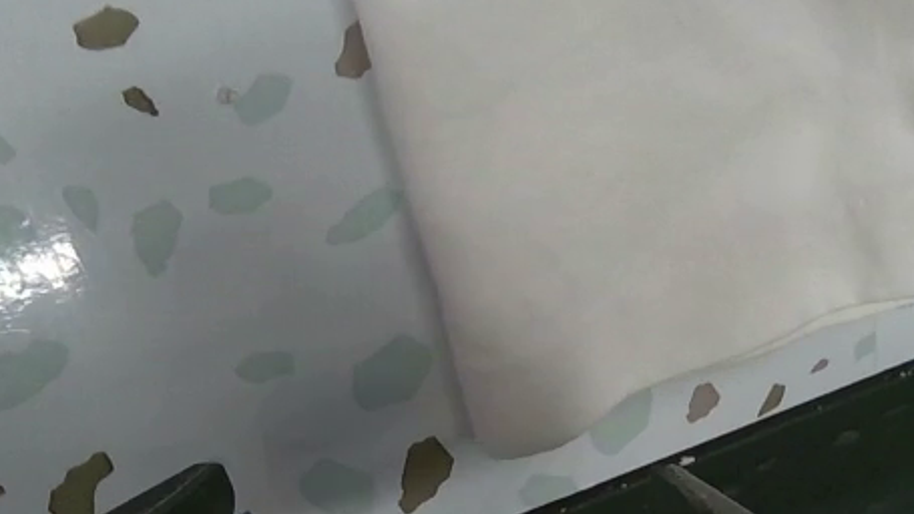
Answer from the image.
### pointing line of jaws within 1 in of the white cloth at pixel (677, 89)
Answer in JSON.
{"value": false}

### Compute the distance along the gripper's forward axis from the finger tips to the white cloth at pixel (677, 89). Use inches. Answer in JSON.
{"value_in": 2.6}

